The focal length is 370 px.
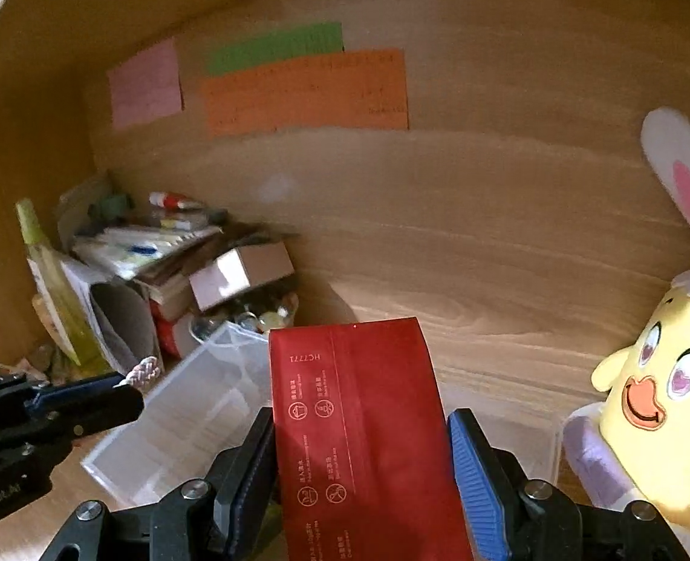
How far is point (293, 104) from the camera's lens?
0.952 ft

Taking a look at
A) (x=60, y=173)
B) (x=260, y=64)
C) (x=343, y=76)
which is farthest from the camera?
(x=60, y=173)

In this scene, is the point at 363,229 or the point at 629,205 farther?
the point at 363,229

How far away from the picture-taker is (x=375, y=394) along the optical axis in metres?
0.111

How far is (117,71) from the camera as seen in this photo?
0.353 meters

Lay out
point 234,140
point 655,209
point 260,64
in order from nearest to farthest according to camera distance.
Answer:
point 655,209, point 260,64, point 234,140

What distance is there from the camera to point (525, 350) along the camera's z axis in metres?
0.295

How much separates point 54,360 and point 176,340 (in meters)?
0.216

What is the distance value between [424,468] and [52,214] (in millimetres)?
470

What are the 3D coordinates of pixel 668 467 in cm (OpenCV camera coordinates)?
(16.5, 8.9, 11.8)

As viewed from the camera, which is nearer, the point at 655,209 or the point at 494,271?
the point at 655,209

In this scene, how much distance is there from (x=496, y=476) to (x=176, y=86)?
16.56 inches

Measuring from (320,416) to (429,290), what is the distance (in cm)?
22.7

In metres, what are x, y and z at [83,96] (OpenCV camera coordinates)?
(-0.380, -0.282, 0.399)

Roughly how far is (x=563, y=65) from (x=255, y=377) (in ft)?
1.105

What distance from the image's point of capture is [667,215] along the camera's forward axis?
0.187 m

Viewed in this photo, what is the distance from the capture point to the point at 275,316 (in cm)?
33.0

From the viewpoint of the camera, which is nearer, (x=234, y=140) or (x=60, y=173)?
(x=234, y=140)

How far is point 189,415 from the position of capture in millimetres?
255

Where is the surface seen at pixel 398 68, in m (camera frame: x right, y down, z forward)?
(0.037, -0.156, 0.239)

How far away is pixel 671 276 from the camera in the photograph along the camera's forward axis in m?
0.201

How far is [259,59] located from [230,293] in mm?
209

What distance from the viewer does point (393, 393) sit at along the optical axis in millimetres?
112
